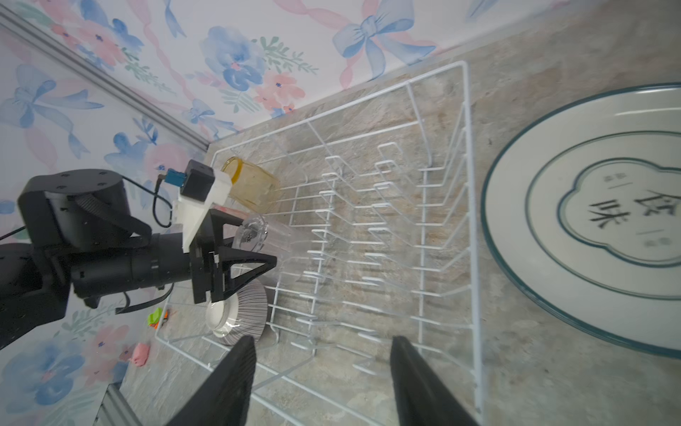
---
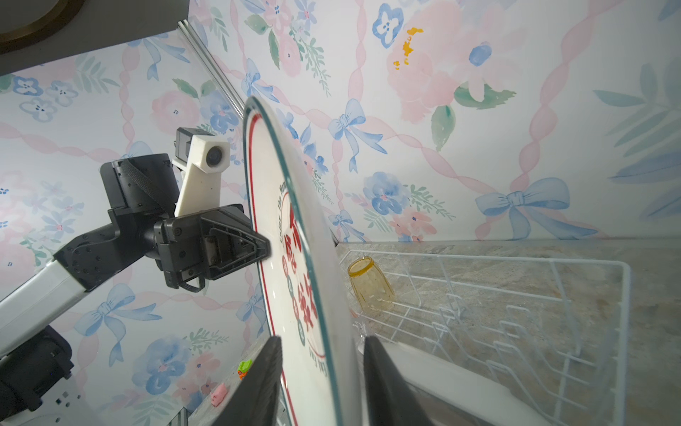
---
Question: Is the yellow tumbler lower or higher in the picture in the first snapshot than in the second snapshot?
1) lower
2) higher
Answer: 2) higher

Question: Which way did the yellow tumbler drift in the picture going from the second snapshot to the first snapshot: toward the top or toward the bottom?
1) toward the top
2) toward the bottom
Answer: 1) toward the top

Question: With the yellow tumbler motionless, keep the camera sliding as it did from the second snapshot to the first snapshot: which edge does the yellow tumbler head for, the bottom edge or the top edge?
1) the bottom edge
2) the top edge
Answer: 2) the top edge

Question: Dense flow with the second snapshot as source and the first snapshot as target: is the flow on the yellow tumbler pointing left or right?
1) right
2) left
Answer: 2) left

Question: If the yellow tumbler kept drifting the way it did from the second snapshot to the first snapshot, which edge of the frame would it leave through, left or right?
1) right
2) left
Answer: 2) left

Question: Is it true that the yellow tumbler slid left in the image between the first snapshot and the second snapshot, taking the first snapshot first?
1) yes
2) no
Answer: 2) no

